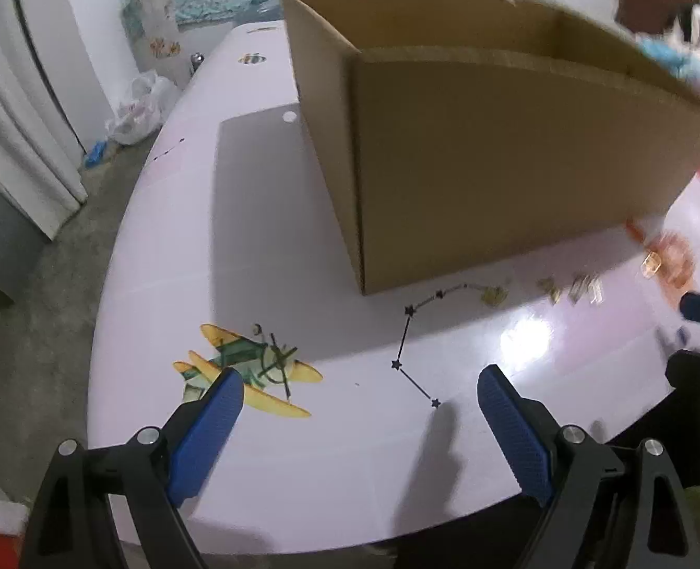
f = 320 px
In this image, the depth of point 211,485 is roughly 110 millimetres.
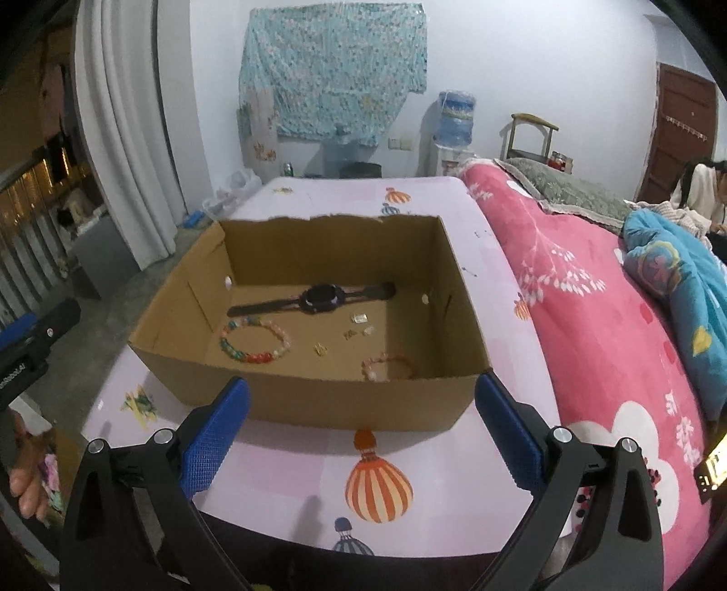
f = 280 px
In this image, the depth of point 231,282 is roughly 393 millimetres.
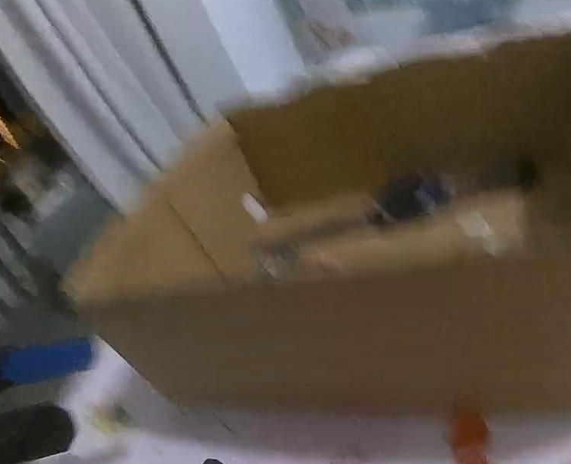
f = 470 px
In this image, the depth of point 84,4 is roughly 1497 millimetres.
